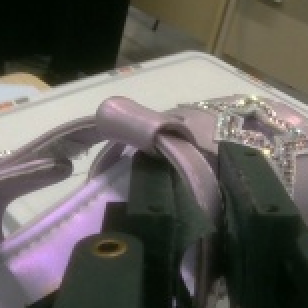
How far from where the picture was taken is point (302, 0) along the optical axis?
1428 millimetres

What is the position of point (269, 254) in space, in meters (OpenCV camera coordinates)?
(0.020, 0.018, 0.077)

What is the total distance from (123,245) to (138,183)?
20 mm

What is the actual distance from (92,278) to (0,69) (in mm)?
1505

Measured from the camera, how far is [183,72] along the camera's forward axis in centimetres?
37.1

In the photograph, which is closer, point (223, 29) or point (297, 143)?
point (297, 143)

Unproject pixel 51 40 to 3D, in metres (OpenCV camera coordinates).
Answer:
(-0.364, -0.401, 1.533)

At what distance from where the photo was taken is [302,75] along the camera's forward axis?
5.097 feet

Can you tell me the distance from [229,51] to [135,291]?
1.726 meters

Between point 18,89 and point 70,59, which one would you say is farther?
point 70,59

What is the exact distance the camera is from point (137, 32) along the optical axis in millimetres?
2558

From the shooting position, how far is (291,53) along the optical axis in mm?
1543

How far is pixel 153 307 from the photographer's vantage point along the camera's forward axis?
0.077m

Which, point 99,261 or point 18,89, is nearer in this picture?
point 99,261

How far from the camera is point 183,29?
70.25 inches

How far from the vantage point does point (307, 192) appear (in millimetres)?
136

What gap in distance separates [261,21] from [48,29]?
75.3cm
